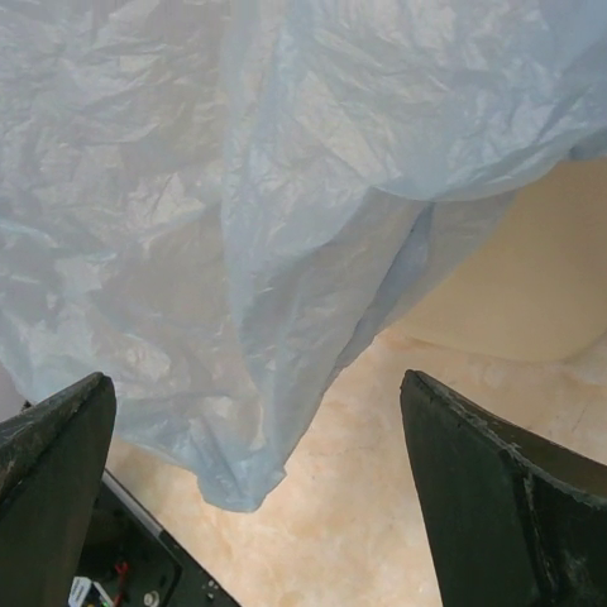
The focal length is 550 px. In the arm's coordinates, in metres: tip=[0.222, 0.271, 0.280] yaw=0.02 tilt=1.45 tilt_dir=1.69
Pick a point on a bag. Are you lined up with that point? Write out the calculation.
Bag: pixel (178, 189)
Where the gripper would land if lowered vertically: (538, 523)
Gap right in the picture ≈ -0.035 m
Gap up in the picture ≈ 0.086 m
Picture right, in the arm's axes = (cos(yaw), sin(yaw)) = (cos(0.02), sin(0.02)) = (1.000, 0.020)
Picture up, in the arm's axes = (-sin(yaw), cos(yaw)) = (-0.020, 1.000)
Move = gap right × picture right + gap up × picture up = -0.035 × (1.000, 0.020) + 0.086 × (-0.020, 1.000) = (-0.037, 0.085) m
Goal = tip + move = (0.222, 0.271) + (-0.037, 0.085) = (0.185, 0.356) m
Length of the move = √((-0.037)² + 0.085²) = 0.093 m
Lined up (within 0.02 m)? 0.093 ≥ 0.02, so no
